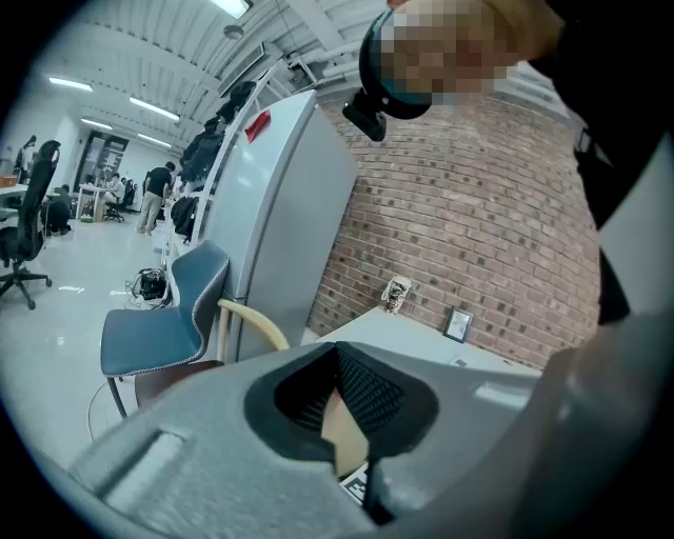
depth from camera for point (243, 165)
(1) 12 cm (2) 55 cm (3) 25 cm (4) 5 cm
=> 2
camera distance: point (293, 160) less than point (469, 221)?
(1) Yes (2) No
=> 1
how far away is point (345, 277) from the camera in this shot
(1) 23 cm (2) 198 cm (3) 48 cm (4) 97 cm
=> 4
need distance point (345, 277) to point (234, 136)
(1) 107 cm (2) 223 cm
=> 1
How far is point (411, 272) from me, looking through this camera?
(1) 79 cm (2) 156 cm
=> 1
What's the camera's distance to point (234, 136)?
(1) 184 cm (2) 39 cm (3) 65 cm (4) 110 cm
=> 3
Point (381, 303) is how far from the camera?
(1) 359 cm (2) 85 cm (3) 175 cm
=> 2
